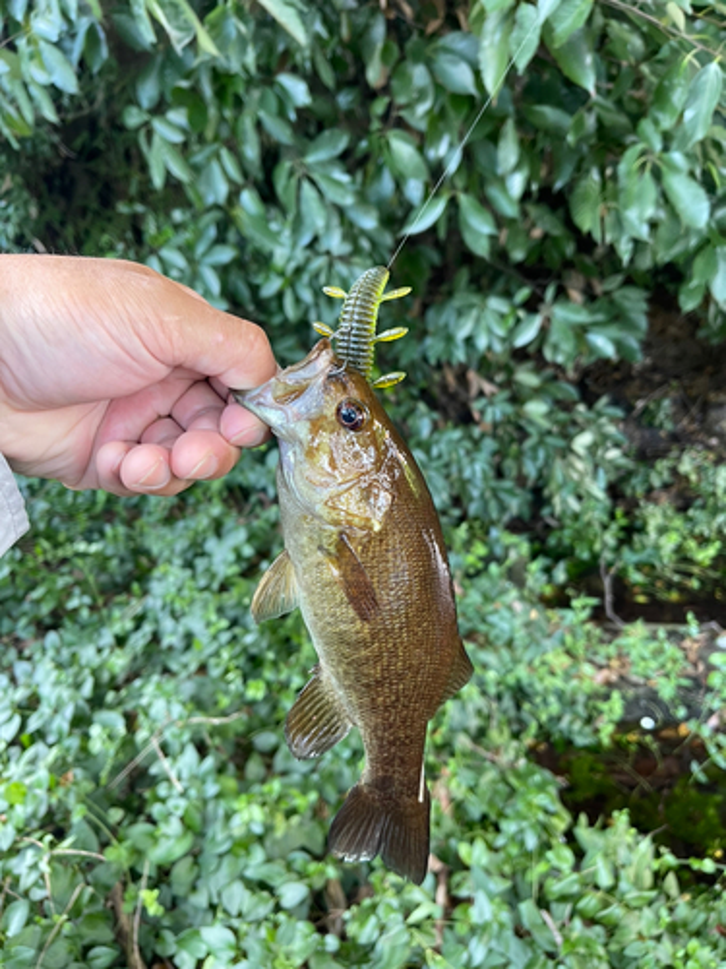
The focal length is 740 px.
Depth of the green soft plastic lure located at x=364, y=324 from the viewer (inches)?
The green soft plastic lure located at x=364, y=324 sits about 10.5 inches away.
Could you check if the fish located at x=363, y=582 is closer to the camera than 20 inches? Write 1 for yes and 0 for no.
1
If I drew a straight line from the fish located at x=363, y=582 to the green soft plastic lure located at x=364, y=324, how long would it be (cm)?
Around 10.0 centimetres.
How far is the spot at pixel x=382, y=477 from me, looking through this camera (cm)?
I'd estimate 29.0 centimetres.
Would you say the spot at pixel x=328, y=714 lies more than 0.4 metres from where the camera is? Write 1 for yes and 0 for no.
0
